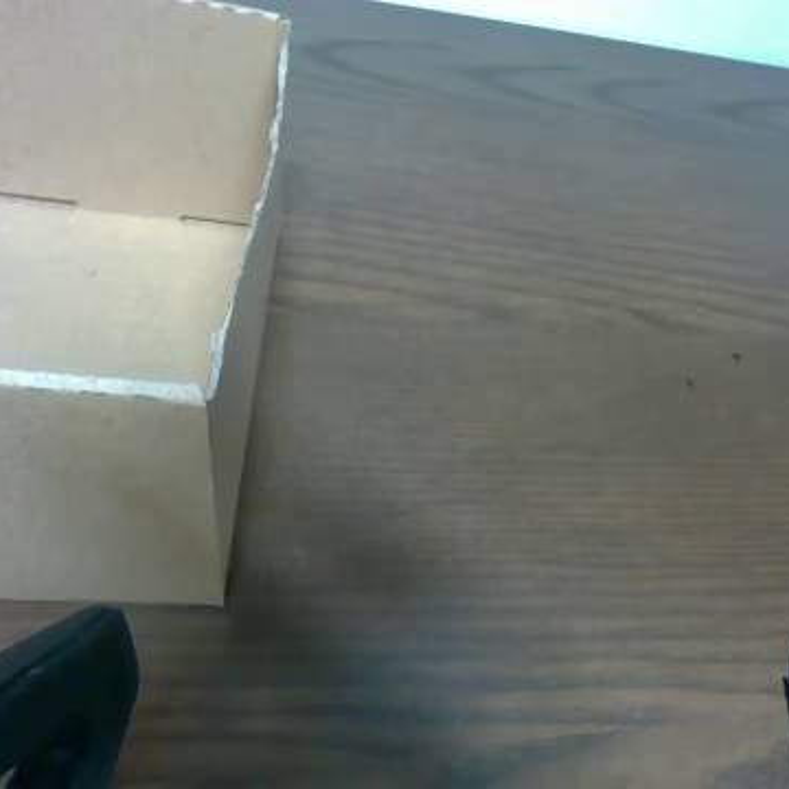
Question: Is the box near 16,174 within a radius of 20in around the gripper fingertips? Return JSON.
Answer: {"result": true}

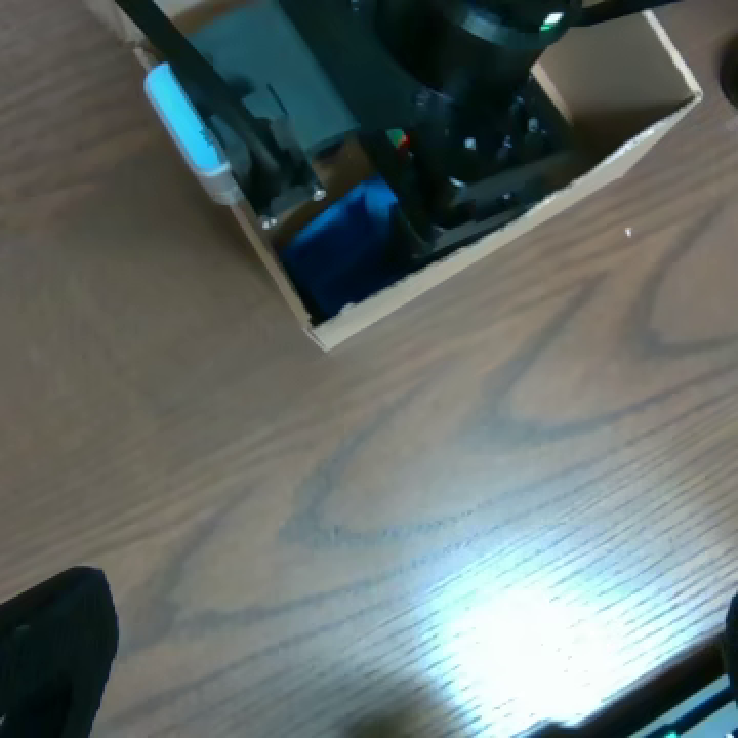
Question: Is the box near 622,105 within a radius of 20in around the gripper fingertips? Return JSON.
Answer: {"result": true}

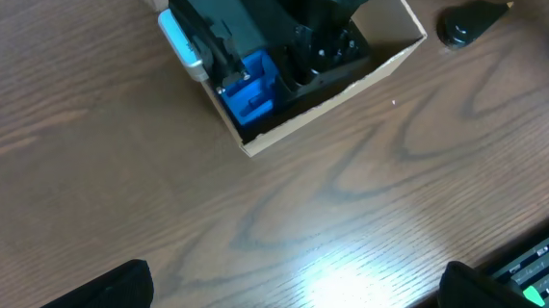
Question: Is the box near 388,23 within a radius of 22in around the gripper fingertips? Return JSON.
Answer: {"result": true}

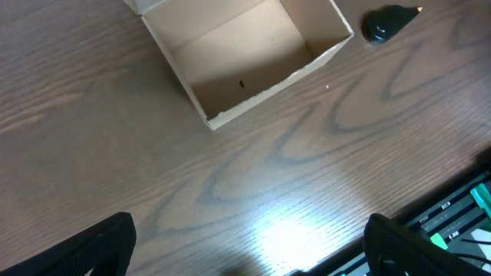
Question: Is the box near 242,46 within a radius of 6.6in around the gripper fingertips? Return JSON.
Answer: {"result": false}

